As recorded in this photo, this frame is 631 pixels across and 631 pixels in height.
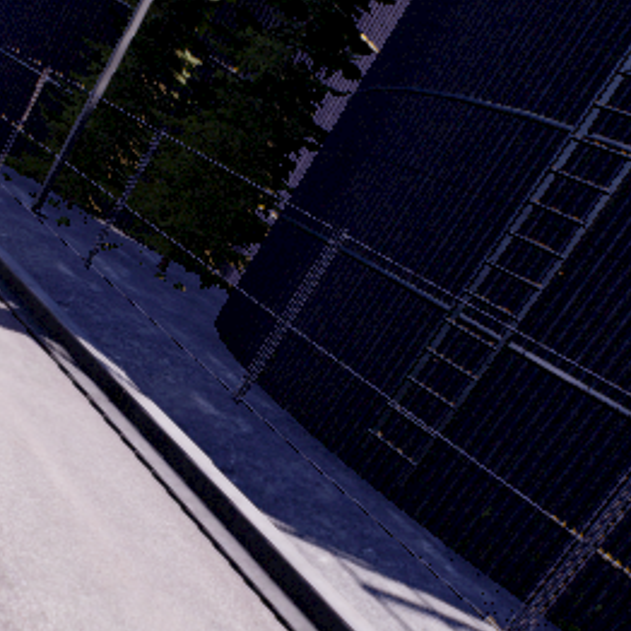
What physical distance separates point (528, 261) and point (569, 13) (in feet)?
13.2

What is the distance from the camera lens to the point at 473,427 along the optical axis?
12003 mm

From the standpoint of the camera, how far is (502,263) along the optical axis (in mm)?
12430

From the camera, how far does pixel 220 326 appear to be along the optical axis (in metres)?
17.6

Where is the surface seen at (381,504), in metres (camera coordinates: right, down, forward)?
(0.90, 2.86, 11.73)

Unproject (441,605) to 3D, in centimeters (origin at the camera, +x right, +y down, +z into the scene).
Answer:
(138, 337, 908)

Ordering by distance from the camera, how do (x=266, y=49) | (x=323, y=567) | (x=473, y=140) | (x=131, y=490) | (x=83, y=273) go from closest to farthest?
(x=131, y=490), (x=323, y=567), (x=473, y=140), (x=83, y=273), (x=266, y=49)

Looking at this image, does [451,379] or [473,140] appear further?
[473,140]

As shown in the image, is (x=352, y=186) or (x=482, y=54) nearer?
(x=482, y=54)

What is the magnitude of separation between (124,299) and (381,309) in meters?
4.90

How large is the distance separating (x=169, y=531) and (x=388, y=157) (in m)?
9.70

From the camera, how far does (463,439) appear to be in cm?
1202

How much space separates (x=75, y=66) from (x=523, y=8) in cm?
1511

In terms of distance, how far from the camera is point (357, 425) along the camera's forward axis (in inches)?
508

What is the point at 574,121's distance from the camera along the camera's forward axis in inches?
493

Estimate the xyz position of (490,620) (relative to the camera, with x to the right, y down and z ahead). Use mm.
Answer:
(1934, 3554, 9200)

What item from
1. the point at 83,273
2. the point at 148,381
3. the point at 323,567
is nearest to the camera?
the point at 323,567

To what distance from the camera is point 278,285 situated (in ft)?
51.7

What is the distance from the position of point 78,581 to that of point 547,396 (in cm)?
825

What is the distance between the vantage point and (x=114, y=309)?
13.4 meters

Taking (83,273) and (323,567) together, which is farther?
(83,273)

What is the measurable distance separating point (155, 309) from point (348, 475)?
18.8ft

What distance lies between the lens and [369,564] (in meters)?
9.10
